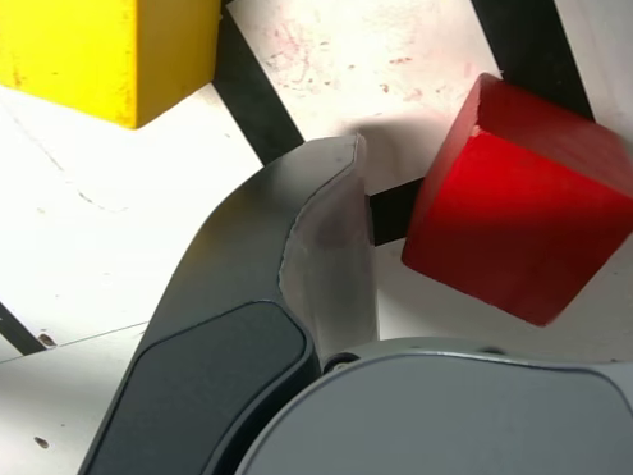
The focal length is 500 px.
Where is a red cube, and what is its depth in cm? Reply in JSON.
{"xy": [531, 196], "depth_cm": 10.3}
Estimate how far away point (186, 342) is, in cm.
7.1
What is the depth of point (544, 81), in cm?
13.1
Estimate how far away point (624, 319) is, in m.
0.162
